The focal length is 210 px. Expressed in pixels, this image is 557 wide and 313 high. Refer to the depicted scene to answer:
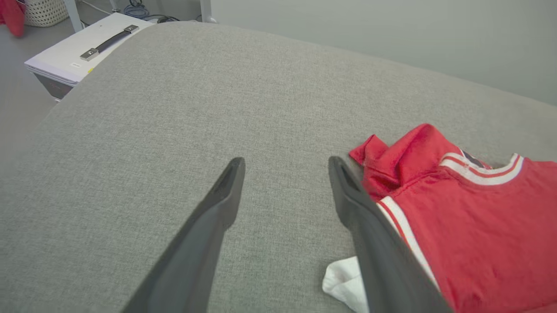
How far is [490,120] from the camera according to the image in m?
0.316

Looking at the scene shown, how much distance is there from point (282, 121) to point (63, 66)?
642mm

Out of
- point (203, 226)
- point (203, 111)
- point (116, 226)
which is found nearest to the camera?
point (203, 226)

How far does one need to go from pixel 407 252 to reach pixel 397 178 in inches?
6.05

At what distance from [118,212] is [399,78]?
1.347 ft

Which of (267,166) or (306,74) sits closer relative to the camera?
(267,166)

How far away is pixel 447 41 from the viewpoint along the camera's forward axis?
546 mm

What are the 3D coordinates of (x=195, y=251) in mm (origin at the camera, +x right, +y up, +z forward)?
(-24, -30, 62)

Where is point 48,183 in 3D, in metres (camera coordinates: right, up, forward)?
(-0.206, -0.031, 0.180)

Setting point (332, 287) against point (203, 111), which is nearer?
point (332, 287)

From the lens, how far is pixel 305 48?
35.9cm

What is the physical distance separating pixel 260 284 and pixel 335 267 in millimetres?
59

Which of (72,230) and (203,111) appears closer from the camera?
(72,230)

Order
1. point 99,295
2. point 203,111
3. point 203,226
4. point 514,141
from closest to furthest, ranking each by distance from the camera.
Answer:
point 203,226 < point 99,295 < point 203,111 < point 514,141

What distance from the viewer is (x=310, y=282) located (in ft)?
0.547

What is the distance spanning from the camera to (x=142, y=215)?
6.84 inches

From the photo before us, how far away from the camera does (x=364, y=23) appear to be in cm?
54.9

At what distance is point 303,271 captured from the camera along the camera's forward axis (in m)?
0.170

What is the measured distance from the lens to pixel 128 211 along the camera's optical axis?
175 millimetres

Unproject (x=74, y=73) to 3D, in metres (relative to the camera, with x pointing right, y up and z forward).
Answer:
(-0.512, 0.191, 0.511)

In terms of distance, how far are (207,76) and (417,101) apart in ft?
0.987

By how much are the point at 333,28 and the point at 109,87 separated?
1.771 ft

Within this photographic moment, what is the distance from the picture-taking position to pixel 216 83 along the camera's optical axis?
27.2 cm
